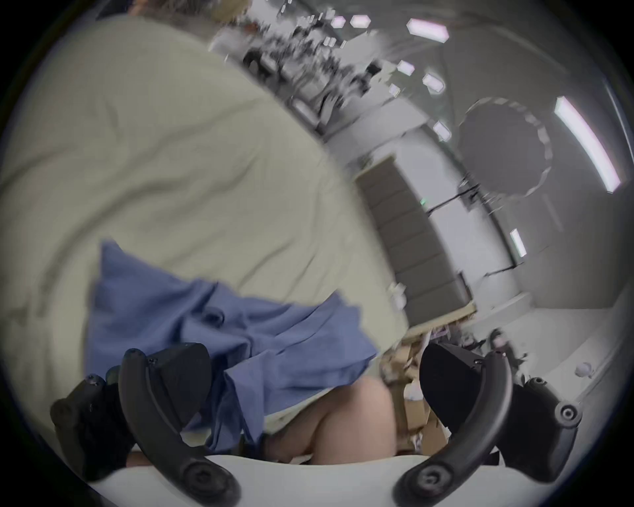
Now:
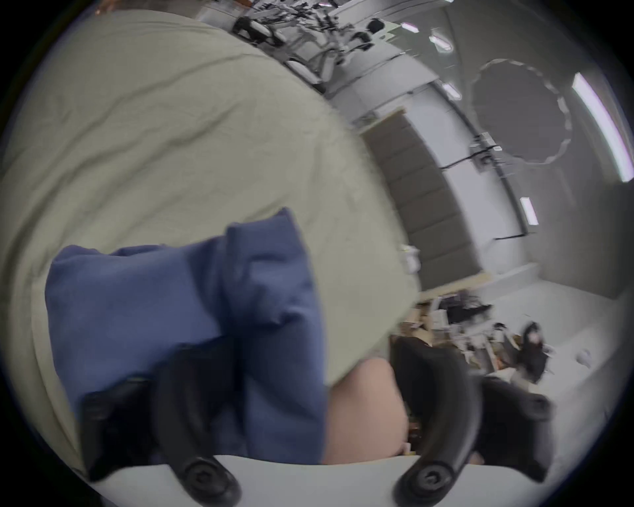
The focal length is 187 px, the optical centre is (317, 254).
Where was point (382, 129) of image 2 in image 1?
[373, 175]
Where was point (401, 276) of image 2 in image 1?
[388, 315]
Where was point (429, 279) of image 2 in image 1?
[415, 315]
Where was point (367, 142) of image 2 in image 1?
[359, 187]
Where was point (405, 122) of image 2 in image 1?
[394, 169]
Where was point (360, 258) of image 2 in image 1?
[349, 293]
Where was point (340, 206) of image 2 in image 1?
[334, 249]
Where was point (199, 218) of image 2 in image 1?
[233, 253]
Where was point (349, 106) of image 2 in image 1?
[346, 148]
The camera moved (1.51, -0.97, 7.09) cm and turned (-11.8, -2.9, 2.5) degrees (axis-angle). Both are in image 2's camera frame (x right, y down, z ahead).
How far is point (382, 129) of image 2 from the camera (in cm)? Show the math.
Match in image 1: (373, 175)
Lens distortion: too large to triangulate
Estimated depth ~ 101.9 cm
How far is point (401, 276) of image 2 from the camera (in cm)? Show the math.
Match in image 1: (388, 315)
Lens distortion: small
Corrected for the turn = (388, 315) rotated by (11.8, 2.9, -2.5) degrees = (397, 272)
Parallax in x = 397 - 401 = -4 px, too small to triangulate
Estimated depth ~ 64.7 cm
